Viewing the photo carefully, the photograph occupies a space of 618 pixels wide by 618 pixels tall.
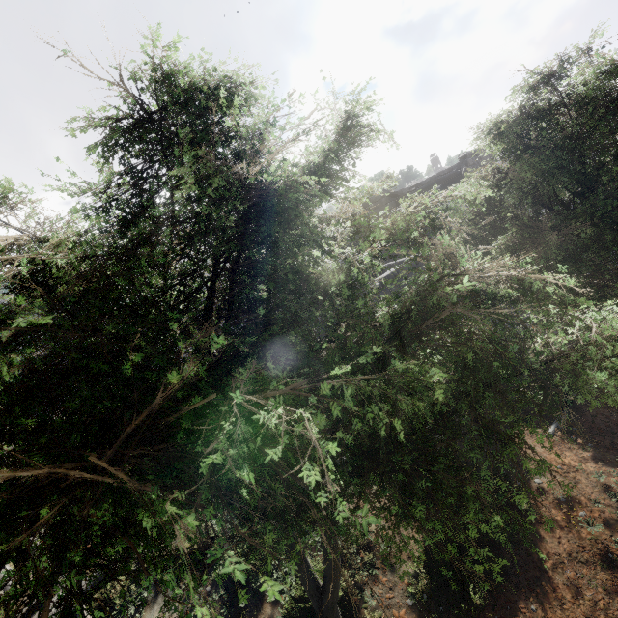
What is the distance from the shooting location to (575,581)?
553 cm

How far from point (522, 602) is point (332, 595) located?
348cm

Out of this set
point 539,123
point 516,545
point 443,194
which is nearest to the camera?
point 443,194

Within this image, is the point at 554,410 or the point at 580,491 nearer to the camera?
the point at 554,410

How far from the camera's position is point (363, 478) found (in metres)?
2.49

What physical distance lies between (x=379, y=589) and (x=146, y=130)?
28.0ft

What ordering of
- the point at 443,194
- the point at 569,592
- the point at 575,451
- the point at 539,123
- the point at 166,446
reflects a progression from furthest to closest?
the point at 575,451 > the point at 539,123 > the point at 569,592 > the point at 443,194 > the point at 166,446

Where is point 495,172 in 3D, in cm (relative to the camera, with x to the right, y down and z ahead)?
(419, -306, 693)

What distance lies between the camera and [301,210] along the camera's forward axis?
10.3 ft

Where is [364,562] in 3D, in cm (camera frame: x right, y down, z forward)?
(121, 554, 675)

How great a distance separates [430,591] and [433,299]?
640cm

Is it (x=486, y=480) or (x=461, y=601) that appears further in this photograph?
(x=486, y=480)

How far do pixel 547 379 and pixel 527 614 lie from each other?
203 inches

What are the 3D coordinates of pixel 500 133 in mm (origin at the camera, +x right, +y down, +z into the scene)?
(4352, -3979, 7016)

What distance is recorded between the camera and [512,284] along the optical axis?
9.01ft

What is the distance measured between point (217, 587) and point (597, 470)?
9.04 metres

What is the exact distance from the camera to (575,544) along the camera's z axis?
5.96m

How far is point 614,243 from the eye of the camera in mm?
6766

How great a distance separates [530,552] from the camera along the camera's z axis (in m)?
6.13

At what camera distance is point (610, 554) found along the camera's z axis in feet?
18.4

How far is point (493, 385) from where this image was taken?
3.45 m

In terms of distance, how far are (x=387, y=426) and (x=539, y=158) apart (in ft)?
23.7

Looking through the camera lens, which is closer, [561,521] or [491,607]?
[491,607]
